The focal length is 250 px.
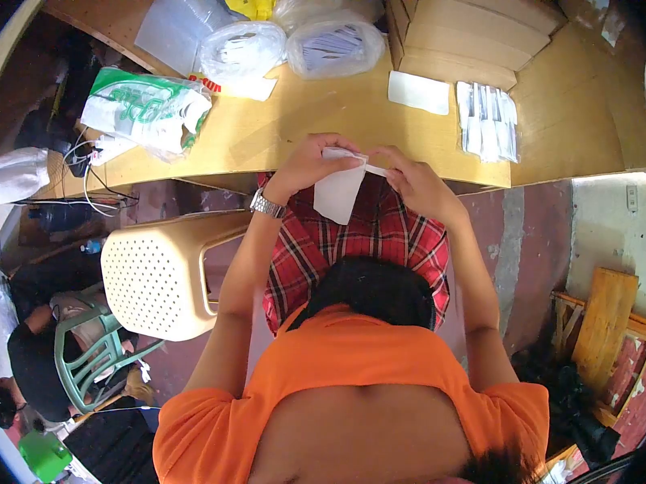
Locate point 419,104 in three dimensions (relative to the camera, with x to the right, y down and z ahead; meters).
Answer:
(0.190, -0.269, 0.405)

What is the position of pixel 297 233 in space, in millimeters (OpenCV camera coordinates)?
(-50, -16, 485)

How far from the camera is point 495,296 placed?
0.996ft

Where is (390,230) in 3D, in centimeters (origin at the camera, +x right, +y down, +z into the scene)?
(13.1, -2.3, 47.4)

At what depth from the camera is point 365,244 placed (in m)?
0.46

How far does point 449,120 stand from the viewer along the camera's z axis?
0.41m

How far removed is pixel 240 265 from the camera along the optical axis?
33.4 centimetres

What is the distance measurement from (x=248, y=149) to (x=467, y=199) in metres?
0.95

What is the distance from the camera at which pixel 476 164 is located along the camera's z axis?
0.41m

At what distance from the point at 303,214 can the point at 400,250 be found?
0.22 m

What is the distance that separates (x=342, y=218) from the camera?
0.41 m

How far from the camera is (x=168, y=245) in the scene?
44.0 cm

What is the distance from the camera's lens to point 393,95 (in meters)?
0.41

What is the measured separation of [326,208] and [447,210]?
0.19m

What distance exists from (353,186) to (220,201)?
2.708 feet

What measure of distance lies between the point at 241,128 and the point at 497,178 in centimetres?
53.8

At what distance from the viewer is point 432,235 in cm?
47.0
